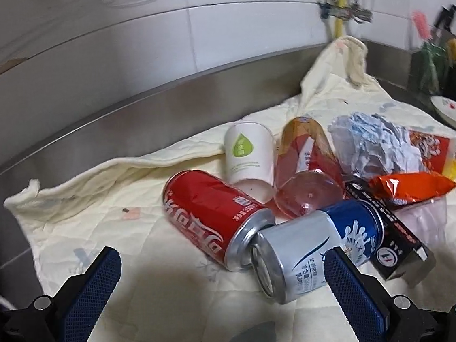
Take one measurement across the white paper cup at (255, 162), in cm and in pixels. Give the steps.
True size ≈ 5.3 cm
Edge pixels: (226, 162), (273, 162)
Apparent size = 273 - 226 = 47 px
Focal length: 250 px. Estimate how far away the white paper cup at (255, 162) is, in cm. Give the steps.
Distance from the camera = focal length · true size / apparent size = 250 · 5.3 / 47 = 28.2 cm
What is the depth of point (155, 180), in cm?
33.6
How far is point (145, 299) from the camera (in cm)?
20.9
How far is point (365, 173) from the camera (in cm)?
23.2
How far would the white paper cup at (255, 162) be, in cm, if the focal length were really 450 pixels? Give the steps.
Distance from the camera = focal length · true size / apparent size = 450 · 5.3 / 47 = 50.7 cm
